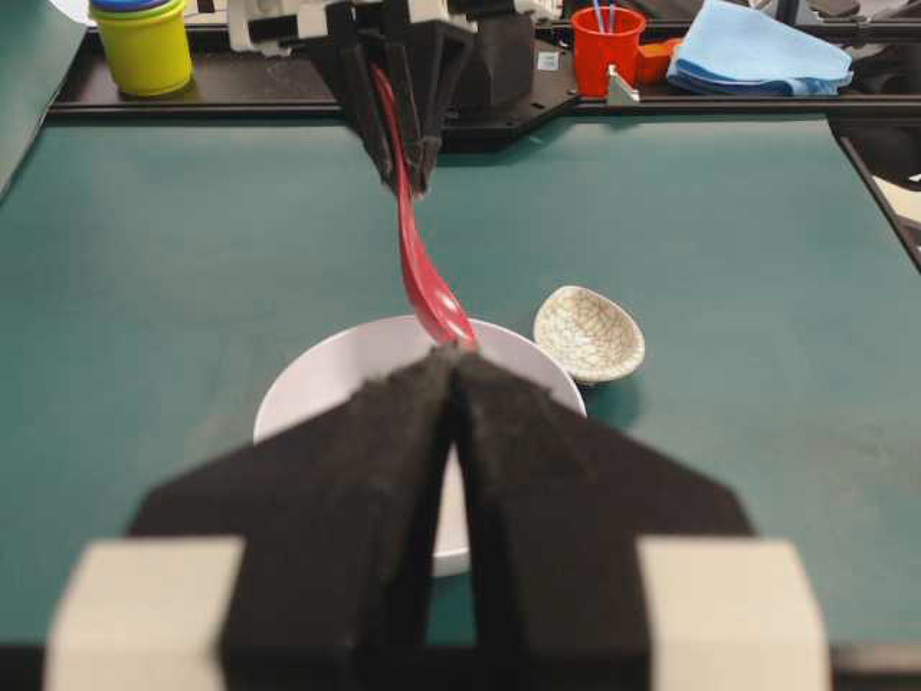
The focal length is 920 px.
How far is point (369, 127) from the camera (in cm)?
36.8
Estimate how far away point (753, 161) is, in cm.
73.1
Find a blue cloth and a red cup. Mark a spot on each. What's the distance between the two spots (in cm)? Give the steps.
Blue cloth: at (761, 55), depth ≈ 83.9 cm
Red cup: at (605, 48), depth ≈ 79.4 cm
Difference across the image ≈ 15.3 cm
Depth difference = 83.9 - 79.4 = 4.5 cm
Distance = √(difference across the image² + depth difference²) = √(15.3² + 4.5²) = 15.9 cm
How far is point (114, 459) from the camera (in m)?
0.491
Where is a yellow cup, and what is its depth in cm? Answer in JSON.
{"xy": [141, 43], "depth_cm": 80.5}
